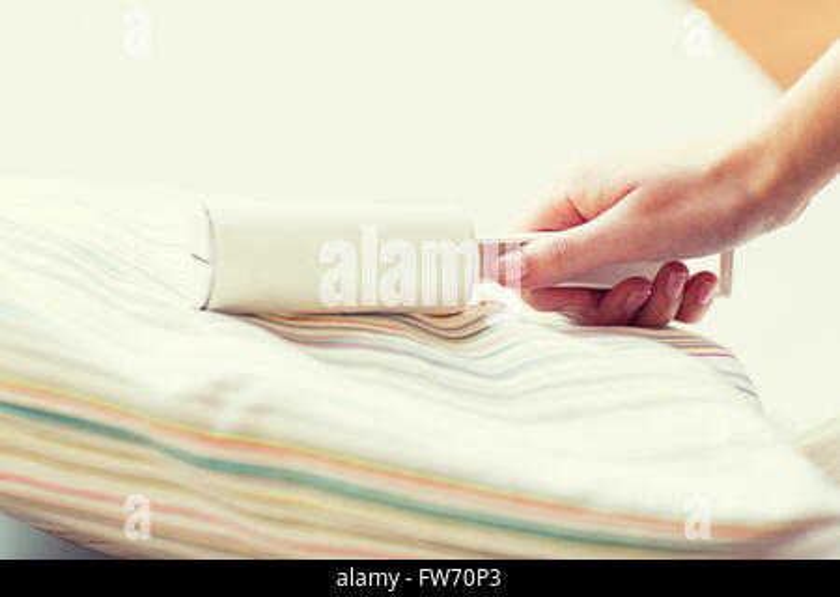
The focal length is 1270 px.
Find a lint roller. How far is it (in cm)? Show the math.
Location: (351, 258)
Opposite edges: (191, 254), (728, 269)
Size in the image = sqrt((728 - 191)^2 + (269 - 254)^2) = 537 px
Actual size ≈ 21.5 cm
Distance = focal length * actual size / size in the image = 1270 * 21.5 / 537 = 50.8 cm
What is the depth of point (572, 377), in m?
0.47
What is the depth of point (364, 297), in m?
0.51
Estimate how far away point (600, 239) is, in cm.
60.4
